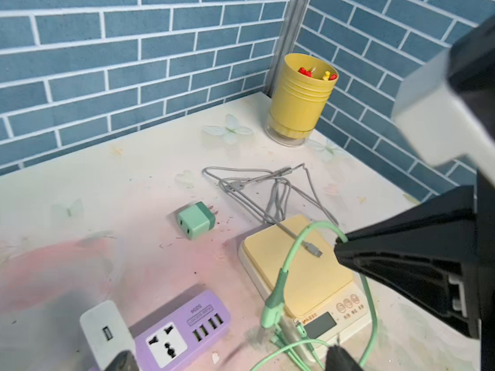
1. In this wrist photo, which way must the white adapter at pixel x=110, y=338 be shifted sideways to sit at the horizontal centre?
Right
2. gripper needs to line up with the green adapter at pixel x=194, y=219 — move left or right?
Left
3. Does the purple power strip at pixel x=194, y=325 lie within 50 centimeters of the gripper's fingertips in a direct line? (yes/no)
Yes
4. On screen, must the green adapter at pixel x=194, y=219 move down or up to reach the white adapter at pixel x=110, y=338?
Down
5. Using the white adapter at pixel x=110, y=338 as the baseline, is the green adapter at pixel x=194, y=219 closer to the camera or farther from it?
Farther
